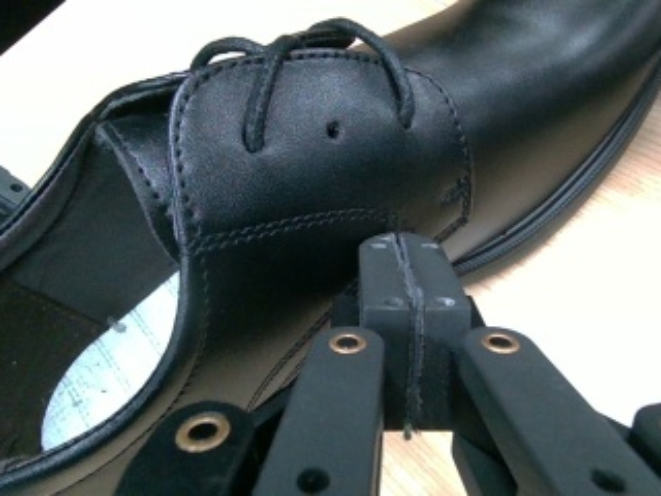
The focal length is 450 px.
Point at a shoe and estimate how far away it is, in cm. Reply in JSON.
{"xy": [445, 131], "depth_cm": 11.8}
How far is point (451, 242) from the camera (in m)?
0.122
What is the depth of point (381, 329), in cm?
7.7
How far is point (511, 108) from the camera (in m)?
0.128
